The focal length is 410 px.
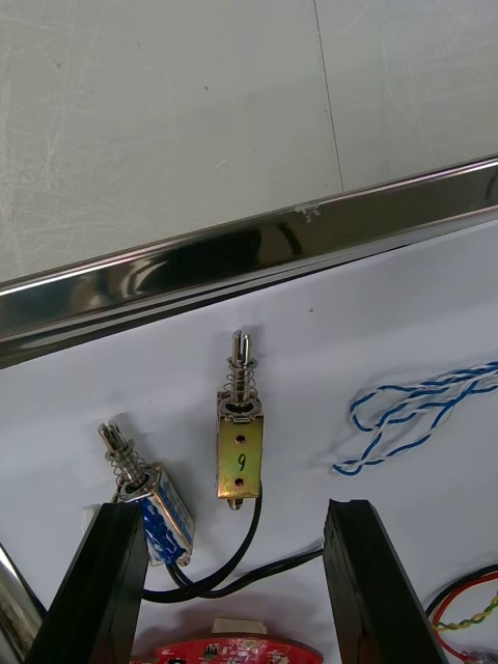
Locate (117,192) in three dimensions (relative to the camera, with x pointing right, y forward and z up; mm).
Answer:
(-34, 113, 36)

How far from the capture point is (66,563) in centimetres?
14.7

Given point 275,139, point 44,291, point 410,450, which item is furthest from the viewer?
point 410,450

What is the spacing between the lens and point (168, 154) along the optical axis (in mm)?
111

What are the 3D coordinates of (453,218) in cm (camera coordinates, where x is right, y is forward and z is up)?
(4.9, 9.2, 2.4)

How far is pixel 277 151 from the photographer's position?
0.373 feet

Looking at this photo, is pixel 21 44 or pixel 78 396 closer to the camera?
pixel 21 44

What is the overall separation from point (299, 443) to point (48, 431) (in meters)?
0.083

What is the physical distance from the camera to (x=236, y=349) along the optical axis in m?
0.125

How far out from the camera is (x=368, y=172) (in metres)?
0.118

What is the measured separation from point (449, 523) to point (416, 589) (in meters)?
0.036

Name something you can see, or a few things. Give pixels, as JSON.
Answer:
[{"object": "thin black cable", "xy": [223, 576]}]

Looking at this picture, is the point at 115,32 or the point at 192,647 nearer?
the point at 115,32

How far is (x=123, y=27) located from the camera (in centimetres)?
10.1

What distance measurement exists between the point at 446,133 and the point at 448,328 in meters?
0.060

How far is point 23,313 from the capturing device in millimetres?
90

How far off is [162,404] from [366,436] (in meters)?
0.072

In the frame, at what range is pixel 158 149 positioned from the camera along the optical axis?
0.111 metres
